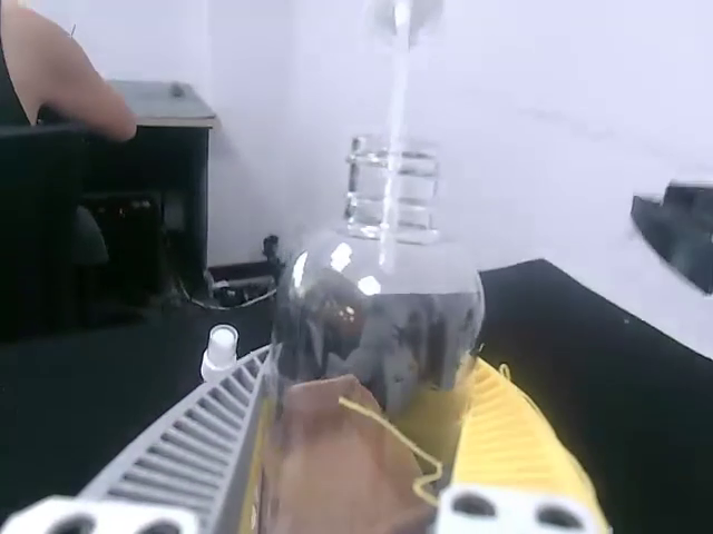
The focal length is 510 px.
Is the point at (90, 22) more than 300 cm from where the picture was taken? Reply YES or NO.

NO

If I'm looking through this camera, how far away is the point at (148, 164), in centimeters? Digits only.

163.6

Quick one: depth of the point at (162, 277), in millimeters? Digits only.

1767

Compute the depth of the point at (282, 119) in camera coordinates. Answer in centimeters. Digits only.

172.7

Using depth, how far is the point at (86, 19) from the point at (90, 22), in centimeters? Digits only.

1.5

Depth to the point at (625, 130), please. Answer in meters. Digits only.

0.694

